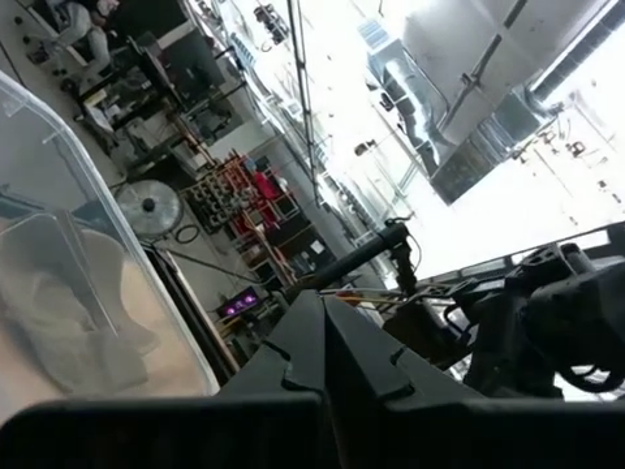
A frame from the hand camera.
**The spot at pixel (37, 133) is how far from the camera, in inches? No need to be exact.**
The spot at pixel (37, 133) sits about 11 inches away.

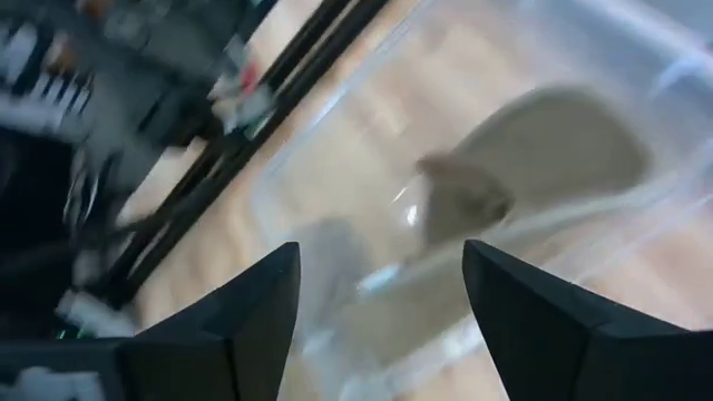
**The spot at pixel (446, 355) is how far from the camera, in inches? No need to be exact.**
The spot at pixel (446, 355) sits about 13 inches away.

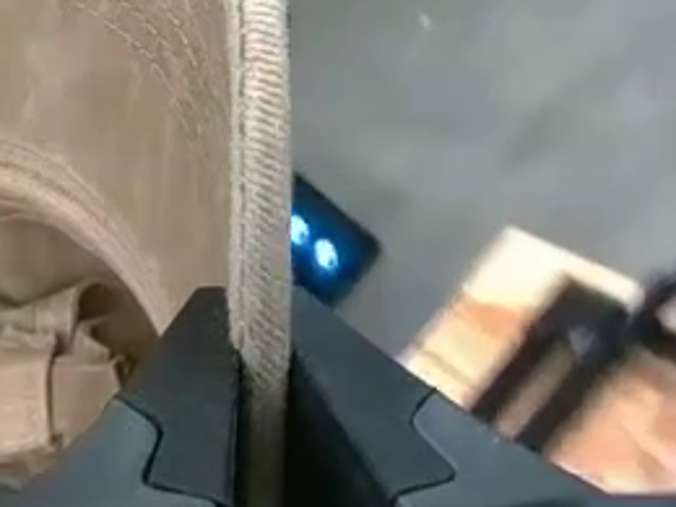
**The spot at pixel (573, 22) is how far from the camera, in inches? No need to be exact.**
The spot at pixel (573, 22) sits about 98 inches away.

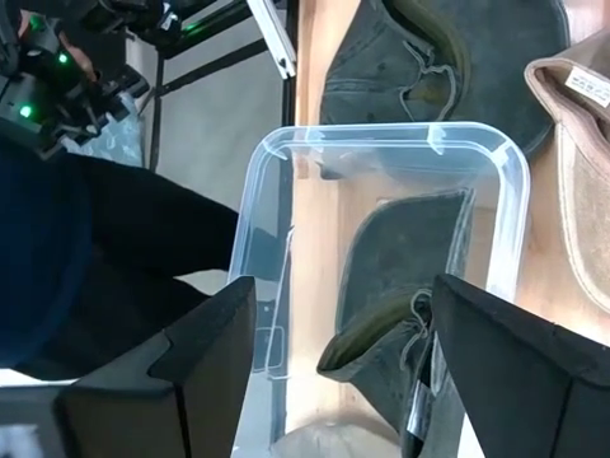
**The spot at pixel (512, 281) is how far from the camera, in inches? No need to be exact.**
The spot at pixel (512, 281) sits about 8 inches away.

